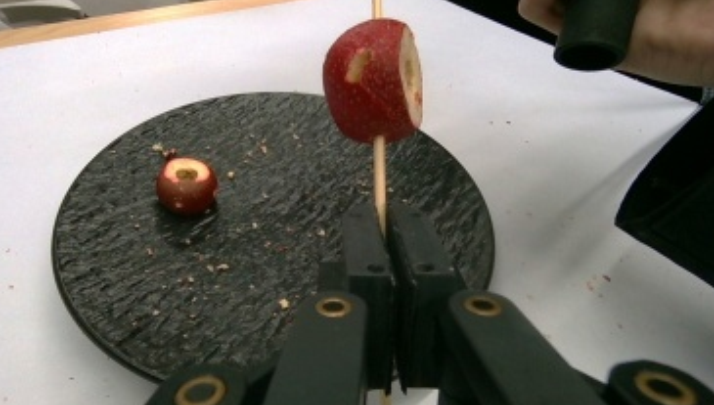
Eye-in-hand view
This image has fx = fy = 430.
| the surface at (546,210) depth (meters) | 0.266 |
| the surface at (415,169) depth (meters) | 0.254 |
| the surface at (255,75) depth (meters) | 0.351 |
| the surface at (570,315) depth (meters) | 0.208 |
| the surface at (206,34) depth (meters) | 0.399 |
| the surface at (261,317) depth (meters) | 0.173 |
